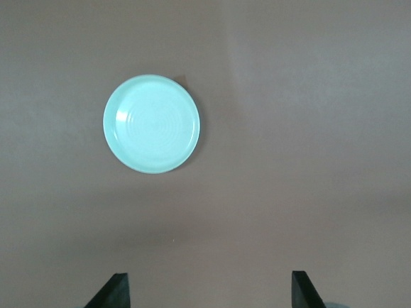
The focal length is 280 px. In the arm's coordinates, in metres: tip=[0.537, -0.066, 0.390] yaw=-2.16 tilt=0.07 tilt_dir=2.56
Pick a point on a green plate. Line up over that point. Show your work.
Green plate: pixel (152, 124)
Where the gripper would land: (223, 172)
Offset right in the picture ≈ -0.138 m
Offset up in the picture ≈ 0.097 m
Picture right, in the arm's axes = (cos(yaw), sin(yaw)) = (cos(-2.16), sin(-2.16)) = (-0.556, -0.831)
Picture up, in the arm's axes = (-sin(yaw), cos(yaw)) = (0.831, -0.556)
Move = offset right × picture right + offset up × picture up = -0.138 × (-0.556, -0.831) + 0.097 × (0.831, -0.556) = (0.157, 0.061) m
Target = tip + move = (0.537, -0.066) + (0.157, 0.061) = (0.694, -0.005) m
Length of the move = √(0.157² + 0.061²) = 0.168 m
Lined up before the move (within 0.02 m)? 0.168 ≥ 0.02, so no
